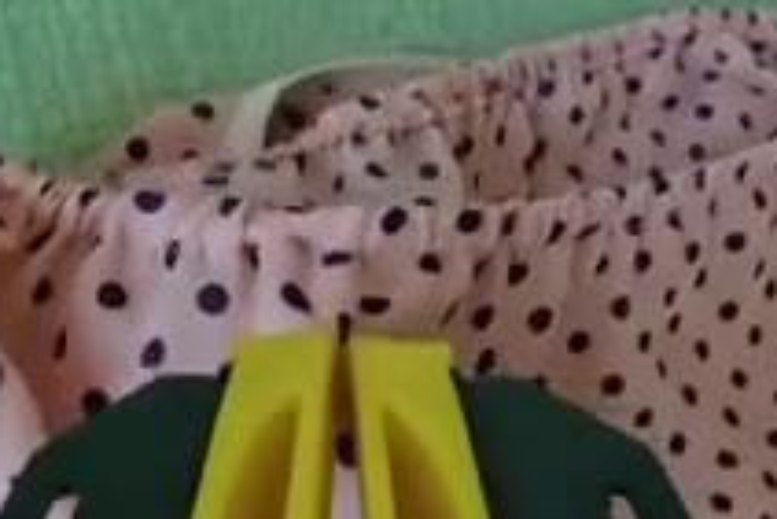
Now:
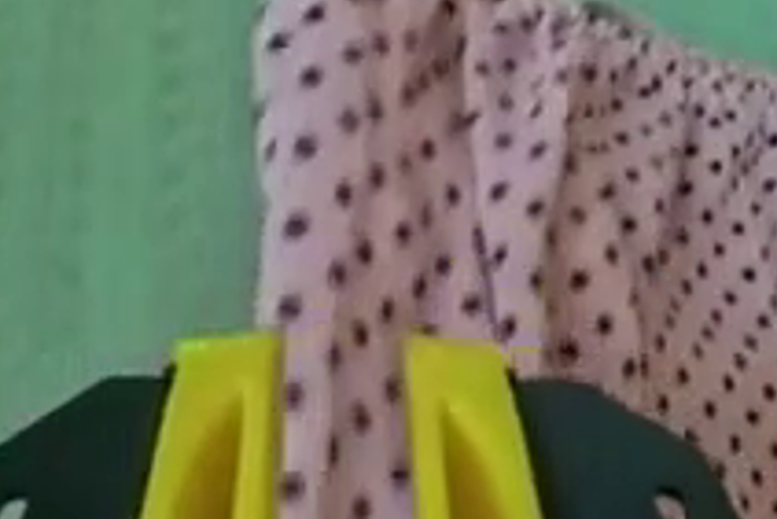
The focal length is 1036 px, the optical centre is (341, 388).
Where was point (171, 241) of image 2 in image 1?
out of view
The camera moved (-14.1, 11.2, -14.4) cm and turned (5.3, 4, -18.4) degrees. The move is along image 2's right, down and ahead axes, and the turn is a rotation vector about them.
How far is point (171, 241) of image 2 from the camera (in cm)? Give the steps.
In image 1: out of view, so can't triangulate
Depth by eye ~ 35.4 cm
